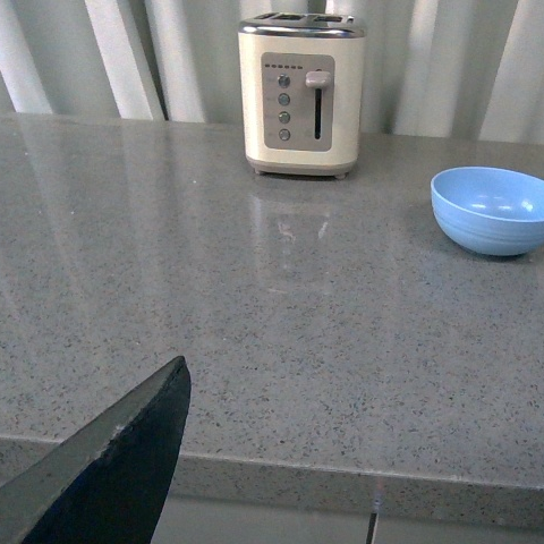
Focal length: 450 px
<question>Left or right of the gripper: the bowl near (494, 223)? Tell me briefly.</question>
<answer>Confirmed: right.</answer>
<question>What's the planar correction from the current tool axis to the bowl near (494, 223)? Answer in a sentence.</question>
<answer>You'd move 0.132 m to the right and 0.085 m down.</answer>
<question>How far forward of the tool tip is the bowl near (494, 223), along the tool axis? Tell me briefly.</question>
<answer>0.284 m in the pointing direction.</answer>
